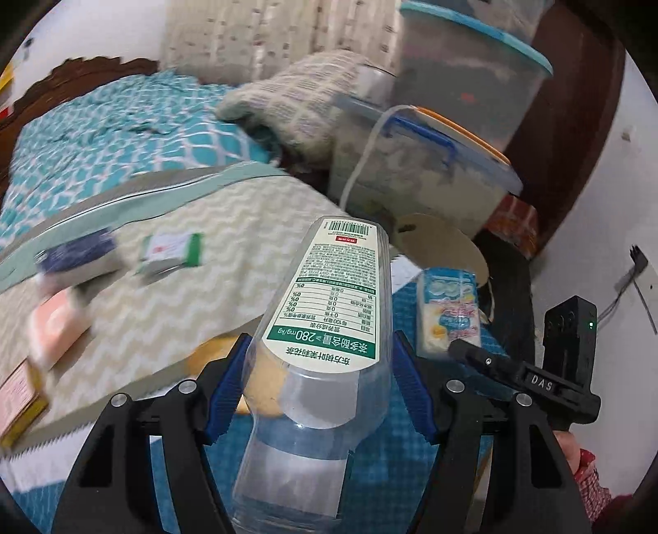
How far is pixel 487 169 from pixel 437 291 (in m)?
0.350

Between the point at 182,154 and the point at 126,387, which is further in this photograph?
the point at 182,154

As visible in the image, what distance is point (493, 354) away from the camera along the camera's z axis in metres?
0.174

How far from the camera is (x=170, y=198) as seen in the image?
389mm

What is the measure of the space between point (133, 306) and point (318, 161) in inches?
22.05

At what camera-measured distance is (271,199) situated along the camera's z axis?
416 mm

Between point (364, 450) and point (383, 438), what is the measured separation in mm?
22

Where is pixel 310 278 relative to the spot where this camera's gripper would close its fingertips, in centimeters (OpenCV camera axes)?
(-0.5, -3.4, -1.5)

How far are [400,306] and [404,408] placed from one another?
0.434 ft

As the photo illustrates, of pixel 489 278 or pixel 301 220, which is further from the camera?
pixel 489 278

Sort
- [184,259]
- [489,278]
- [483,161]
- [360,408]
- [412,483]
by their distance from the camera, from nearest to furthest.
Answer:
[360,408] < [412,483] < [184,259] < [483,161] < [489,278]

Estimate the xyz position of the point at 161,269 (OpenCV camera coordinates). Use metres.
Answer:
(-0.205, -0.009, 0.274)

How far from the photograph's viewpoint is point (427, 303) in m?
0.237

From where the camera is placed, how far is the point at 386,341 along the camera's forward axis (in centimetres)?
9.7

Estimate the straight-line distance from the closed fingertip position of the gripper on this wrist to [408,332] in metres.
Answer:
0.186

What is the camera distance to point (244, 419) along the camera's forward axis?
7.22 inches

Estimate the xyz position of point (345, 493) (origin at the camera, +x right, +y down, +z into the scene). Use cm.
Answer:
(1.9, 18.1, 15.2)

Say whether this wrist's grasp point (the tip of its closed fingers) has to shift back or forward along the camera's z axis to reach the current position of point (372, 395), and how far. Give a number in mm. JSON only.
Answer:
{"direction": "back", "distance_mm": 48}

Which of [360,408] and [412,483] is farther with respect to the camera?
[412,483]

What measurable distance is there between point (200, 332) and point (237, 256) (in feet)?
0.396

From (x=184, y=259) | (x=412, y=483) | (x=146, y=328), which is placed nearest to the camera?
(x=412, y=483)

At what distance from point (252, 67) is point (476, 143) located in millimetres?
1397

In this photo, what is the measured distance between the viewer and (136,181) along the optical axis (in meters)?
0.377

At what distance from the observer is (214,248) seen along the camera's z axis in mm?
321

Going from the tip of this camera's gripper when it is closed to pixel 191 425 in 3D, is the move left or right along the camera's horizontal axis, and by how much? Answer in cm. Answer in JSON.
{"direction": "left", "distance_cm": 3.8}

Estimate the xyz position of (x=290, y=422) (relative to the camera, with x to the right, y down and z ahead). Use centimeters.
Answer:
(-1.1, 5.1, 7.8)

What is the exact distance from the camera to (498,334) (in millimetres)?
600
